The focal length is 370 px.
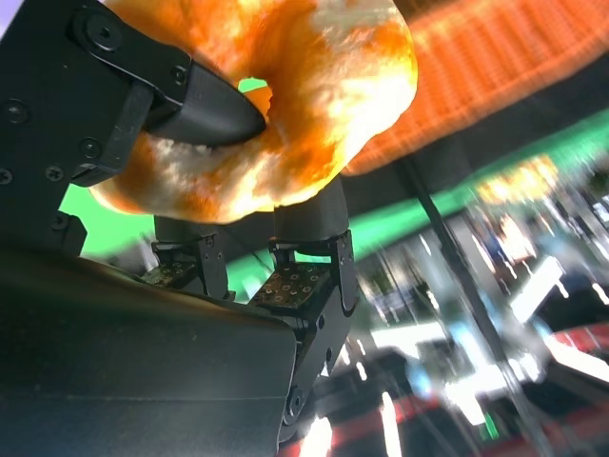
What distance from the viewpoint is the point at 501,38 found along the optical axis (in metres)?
0.390

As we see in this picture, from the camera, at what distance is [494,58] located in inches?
15.60

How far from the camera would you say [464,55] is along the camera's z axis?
39.4 cm

